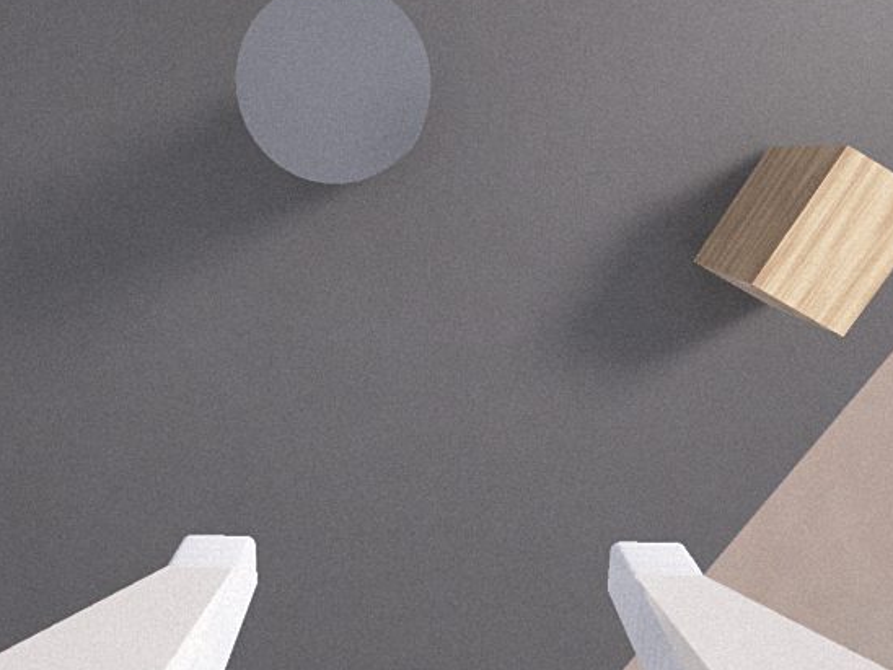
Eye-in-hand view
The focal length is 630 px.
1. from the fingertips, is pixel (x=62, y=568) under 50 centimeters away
yes
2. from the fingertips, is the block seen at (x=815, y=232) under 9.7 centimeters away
no
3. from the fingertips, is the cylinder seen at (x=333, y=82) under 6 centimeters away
no
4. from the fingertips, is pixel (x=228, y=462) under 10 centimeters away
no
